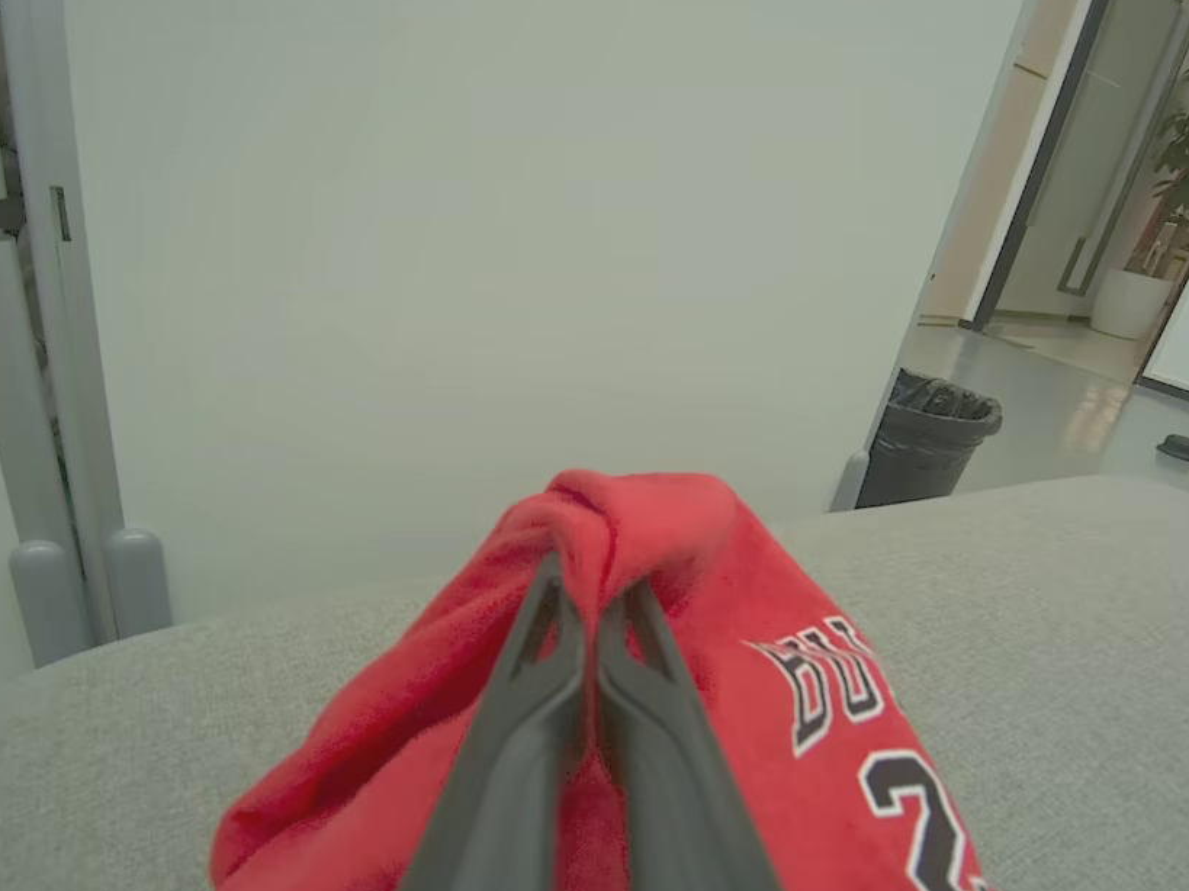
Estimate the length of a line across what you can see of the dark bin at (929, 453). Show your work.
True span: about 15.2 cm
Edges: (874, 434), (966, 466)
Span in the image = sqrt((966 - 874)^2 + (466 - 434)^2) = 97 px
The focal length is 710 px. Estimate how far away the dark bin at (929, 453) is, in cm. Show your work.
Distance = focal length * true span / span in the image = 710 * 15.2 / 97 = 111.3 cm
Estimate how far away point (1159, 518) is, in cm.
60.2
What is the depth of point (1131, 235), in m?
3.767
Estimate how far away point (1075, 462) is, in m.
1.994
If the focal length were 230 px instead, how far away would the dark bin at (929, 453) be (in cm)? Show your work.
Distance = focal length * true span / span in the image = 230 * 15.2 / 97 = 36.0 cm
